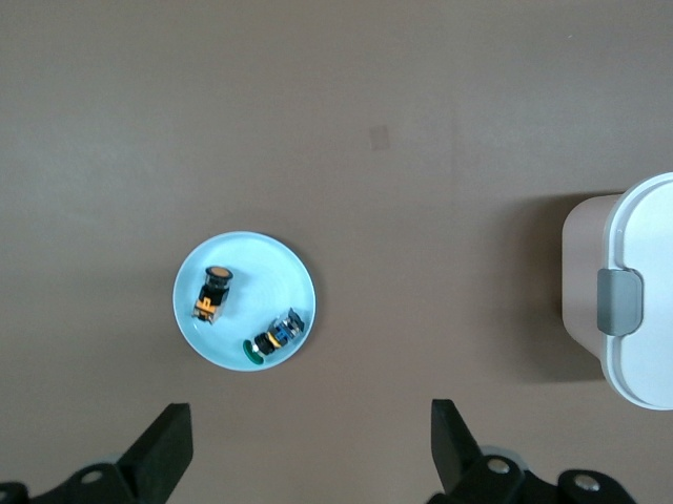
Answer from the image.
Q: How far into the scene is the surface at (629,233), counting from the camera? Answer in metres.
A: Its depth is about 0.382 metres.
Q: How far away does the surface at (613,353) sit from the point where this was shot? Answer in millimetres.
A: The camera is 404 millimetres from the surface at (613,353).
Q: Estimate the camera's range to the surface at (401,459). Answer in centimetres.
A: Approximately 57.6 centimetres.
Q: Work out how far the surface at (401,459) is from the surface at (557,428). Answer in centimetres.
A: Straight line: 22.5 centimetres.
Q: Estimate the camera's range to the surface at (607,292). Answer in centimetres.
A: It's 39.5 centimetres away.
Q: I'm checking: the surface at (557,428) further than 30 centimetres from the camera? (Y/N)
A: Y
